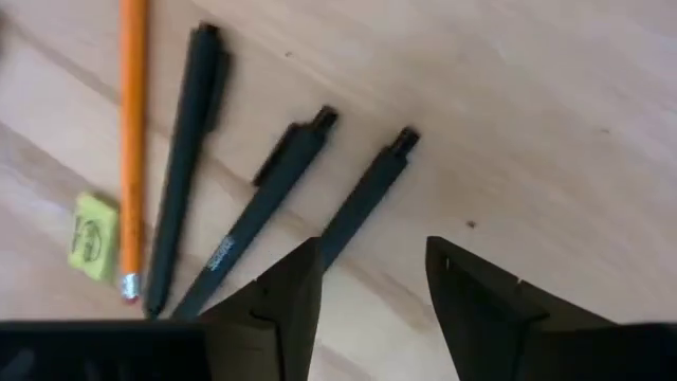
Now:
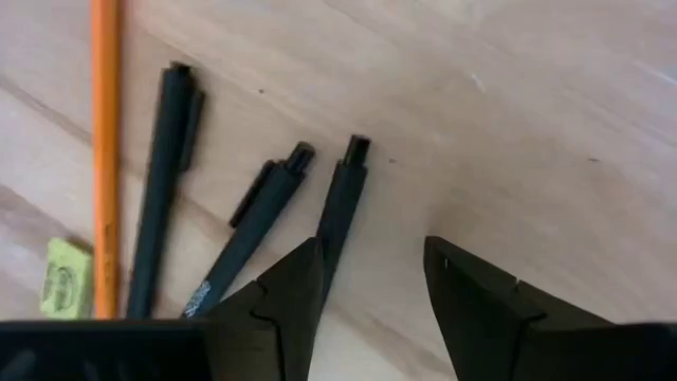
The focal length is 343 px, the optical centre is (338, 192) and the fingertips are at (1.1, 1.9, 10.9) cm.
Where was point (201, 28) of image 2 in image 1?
out of view
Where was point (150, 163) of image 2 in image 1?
[177, 123]
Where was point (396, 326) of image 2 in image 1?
[406, 284]
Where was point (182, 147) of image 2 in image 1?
[208, 108]
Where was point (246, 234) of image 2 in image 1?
[268, 195]
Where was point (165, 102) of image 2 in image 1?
[193, 62]
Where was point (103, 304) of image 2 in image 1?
[128, 257]
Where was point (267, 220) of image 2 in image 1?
[288, 182]
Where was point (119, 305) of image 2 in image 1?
[143, 259]
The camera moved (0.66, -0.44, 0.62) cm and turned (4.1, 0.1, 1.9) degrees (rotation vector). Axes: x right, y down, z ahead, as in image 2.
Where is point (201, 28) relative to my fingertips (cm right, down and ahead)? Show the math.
In image 1: out of view, so can't triangulate
Depth ≈ 10.9 cm
Right of the camera = (x - centre x) · depth / focal length = (201 - 338) · 10.9 / 343 = -4.4 cm
Down from the camera = (y - centre y) · depth / focal length = (28 - 192) · 10.9 / 343 = -5.2 cm
Offset = (right, down, depth) - fingertips = (-4.4, -5.2, 10.9) - (1.1, 1.9, 10.9) = (-5.5, -7.1, 0.0) cm
Would closing now pinch that exact spot? no
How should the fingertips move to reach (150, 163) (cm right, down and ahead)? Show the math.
In image 1: (177, 123)
Lens distortion: small
With the camera's turn undone = (177, 123) rotated by (-4.1, -0.1, -1.9) degrees = (176, 153)
Parallax in x = 176 - 150 = 26 px
Pixels from centre = 176 - 338 = -162 px
Depth = (focal length · move right - pixels from centre · move ahead) / parallax = (343 · 0.66 - (-162) · 0.62) / 26 = (226.38 - (-100.44)) / 26 = 326.82 / 26 = 12.6 cm
Right of the camera = (x - centre x) · depth / focal length = (150 - 338) · 12.6 / 343 = -6.9 cm
Down from the camera = (y - centre y) · depth / focal length = (163 - 192) · 12.6 / 343 = -1.1 cm
Offset = (right, down, depth) - fingertips = (-6.9, -1.1, 12.6) - (1.1, 1.9, 10.9) = (-8.0, -3.0, 1.7) cm
Would closing now pinch that exact spot? no
